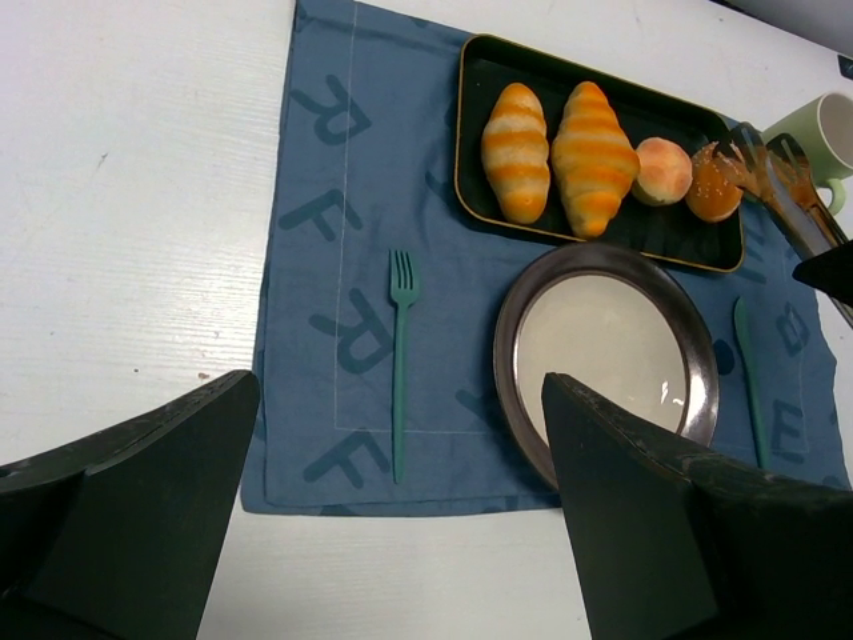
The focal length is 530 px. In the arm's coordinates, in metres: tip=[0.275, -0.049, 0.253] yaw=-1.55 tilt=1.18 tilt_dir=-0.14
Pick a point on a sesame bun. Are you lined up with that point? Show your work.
Sesame bun: at (664, 176)
Where the gripper would land, going straight down: (290, 431)
Error right in the picture: about 0.318 m
Error up in the picture: about 0.235 m
Picture right, in the arm's axes = (cos(yaw), sin(yaw)) = (cos(-1.55), sin(-1.55)) = (0.021, -1.000)
Picture up, in the arm's axes = (-sin(yaw), cos(yaw)) = (1.000, 0.021)
Move = error right * picture right + error up * picture up = 0.318 * (0.021, -1.000) + 0.235 * (1.000, 0.021) = (0.242, -0.313) m
New position = tip + move = (0.275, -0.049) + (0.242, -0.313) = (0.517, -0.362) m
Length of the move = sqrt(0.242^2 + (-0.313)^2) = 0.396 m
Lined up (within 0.02 m)? 0.396 >= 0.02, so no
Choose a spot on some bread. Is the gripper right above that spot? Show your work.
Bread: at (593, 159)
Where the gripper would land, going straight down: (290, 431)
Error right in the picture: about 0.234 m
Error up in the picture: about 0.231 m
Picture right, in the arm's axes = (cos(yaw), sin(yaw)) = (cos(-1.55), sin(-1.55)) = (0.021, -1.000)
Picture up, in the arm's axes = (-sin(yaw), cos(yaw)) = (1.000, 0.021)
Move = error right * picture right + error up * picture up = 0.234 * (0.021, -1.000) + 0.231 * (1.000, 0.021) = (0.236, -0.229) m
New position = tip + move = (0.275, -0.049) + (0.236, -0.229) = (0.511, -0.278) m
Length of the move = sqrt(0.236^2 + (-0.229)^2) = 0.329 m
Lined up (within 0.02 m)? 0.329 >= 0.02, so no
